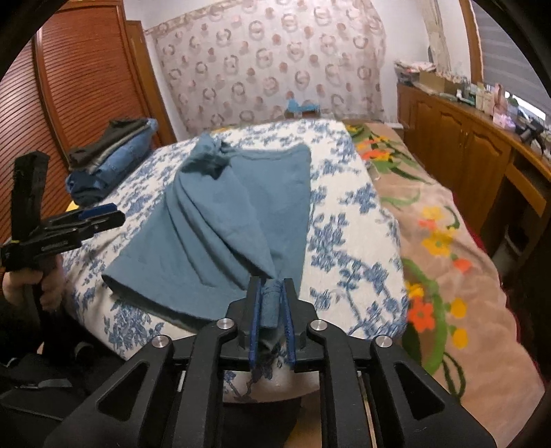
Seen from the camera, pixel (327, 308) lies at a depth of 5.4 inches.
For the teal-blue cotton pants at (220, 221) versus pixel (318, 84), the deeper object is pixel (318, 84).
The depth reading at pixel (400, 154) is 30.9 inches.
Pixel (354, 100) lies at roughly 65.6 inches from the camera.
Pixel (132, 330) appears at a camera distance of 5.7 inches.
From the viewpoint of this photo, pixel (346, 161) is 10.9 inches away.
